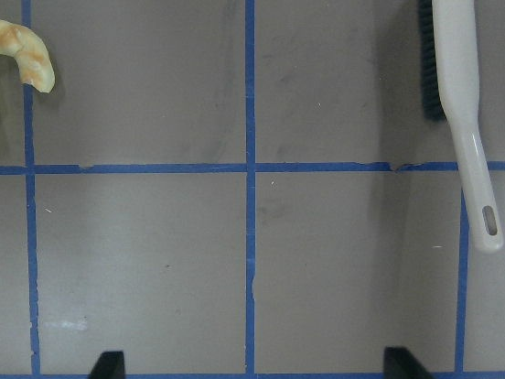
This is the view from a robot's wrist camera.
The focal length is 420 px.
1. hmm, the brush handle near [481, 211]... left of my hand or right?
Right.
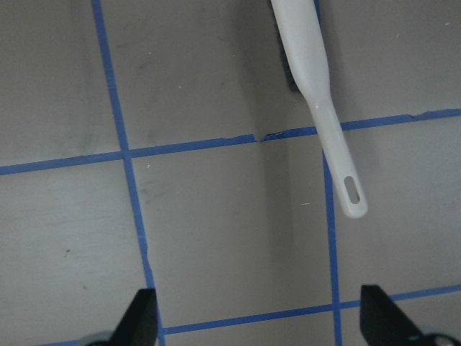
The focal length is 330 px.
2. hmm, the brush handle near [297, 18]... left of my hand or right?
Right.
